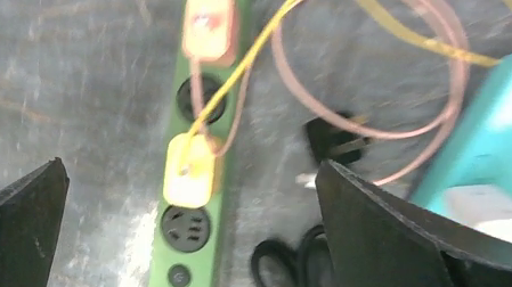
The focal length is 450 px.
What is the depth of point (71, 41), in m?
0.379
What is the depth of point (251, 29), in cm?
33.9
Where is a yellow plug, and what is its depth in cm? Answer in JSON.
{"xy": [193, 172], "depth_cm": 26.7}
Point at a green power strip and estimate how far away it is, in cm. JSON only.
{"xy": [188, 235], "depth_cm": 31.0}
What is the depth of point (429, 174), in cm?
28.8
